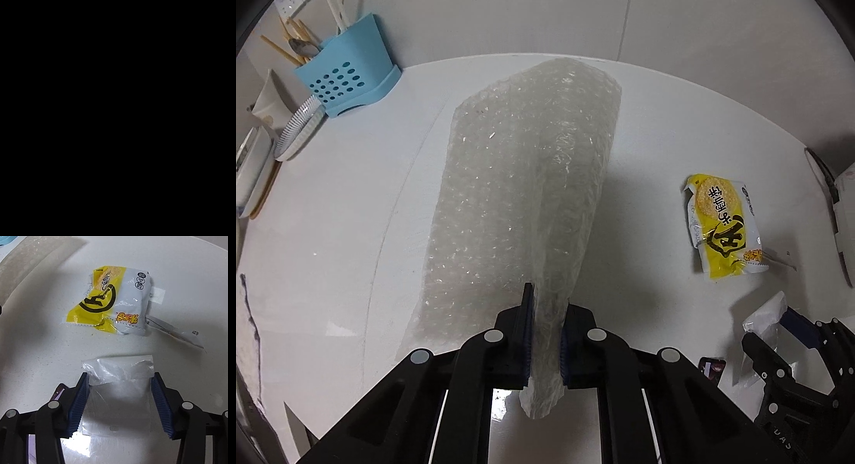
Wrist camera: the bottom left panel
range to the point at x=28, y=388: 147 millimeters.
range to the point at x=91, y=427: 118 millimeters.
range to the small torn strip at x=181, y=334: 144 millimeters.
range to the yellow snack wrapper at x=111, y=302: 141 millimeters.
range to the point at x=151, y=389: 118 millimeters.
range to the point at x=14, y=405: 142 millimeters.
